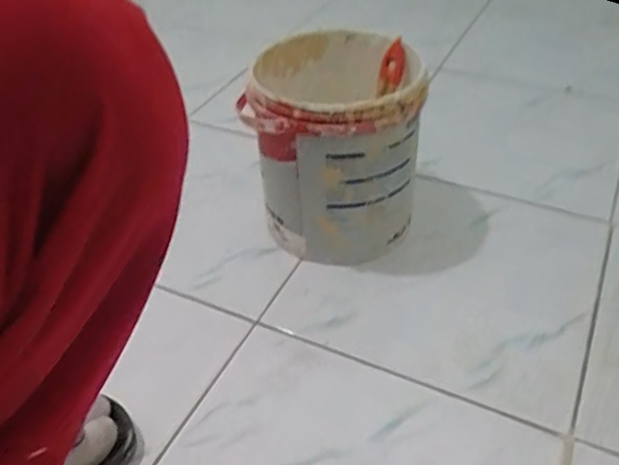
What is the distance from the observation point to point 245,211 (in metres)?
0.709

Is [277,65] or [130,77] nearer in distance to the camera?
[130,77]

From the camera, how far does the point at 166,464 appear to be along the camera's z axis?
504 millimetres

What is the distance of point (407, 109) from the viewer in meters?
0.562

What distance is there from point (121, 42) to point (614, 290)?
613 mm

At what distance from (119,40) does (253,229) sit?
49.7 centimetres

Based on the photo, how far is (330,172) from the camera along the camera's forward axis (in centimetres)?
58.5

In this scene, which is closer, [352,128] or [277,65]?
[352,128]

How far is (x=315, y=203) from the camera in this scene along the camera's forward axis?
613 millimetres

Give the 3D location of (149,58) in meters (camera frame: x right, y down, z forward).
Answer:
(-0.058, -0.063, 0.223)

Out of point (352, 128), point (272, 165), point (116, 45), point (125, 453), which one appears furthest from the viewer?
point (272, 165)

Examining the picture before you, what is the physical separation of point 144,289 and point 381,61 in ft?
1.478

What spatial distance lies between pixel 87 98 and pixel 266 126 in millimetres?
380

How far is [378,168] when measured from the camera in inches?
23.21

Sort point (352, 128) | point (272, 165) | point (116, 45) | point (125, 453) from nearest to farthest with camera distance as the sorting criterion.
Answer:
1. point (116, 45)
2. point (125, 453)
3. point (352, 128)
4. point (272, 165)

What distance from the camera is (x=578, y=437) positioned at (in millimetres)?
510

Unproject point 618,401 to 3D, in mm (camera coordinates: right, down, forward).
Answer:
(266, 145, 529)

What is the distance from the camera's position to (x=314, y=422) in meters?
0.531

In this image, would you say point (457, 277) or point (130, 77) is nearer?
point (130, 77)

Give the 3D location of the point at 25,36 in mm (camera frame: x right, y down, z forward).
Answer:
(-94, -65, 203)

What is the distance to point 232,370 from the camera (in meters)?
0.583

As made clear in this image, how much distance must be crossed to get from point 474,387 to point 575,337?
11.3cm

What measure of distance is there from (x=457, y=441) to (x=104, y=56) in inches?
16.81
